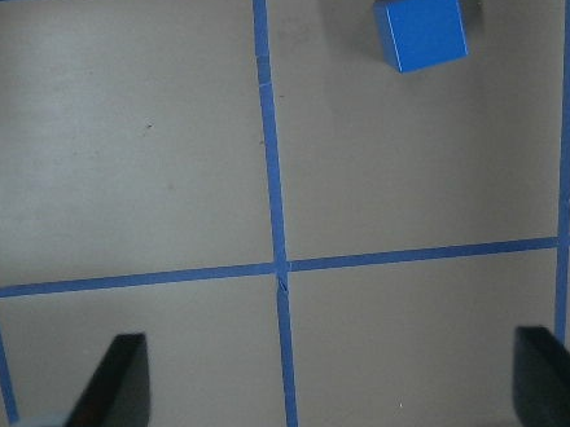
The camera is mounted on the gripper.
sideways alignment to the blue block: 80 mm right
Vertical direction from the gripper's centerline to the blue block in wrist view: Up
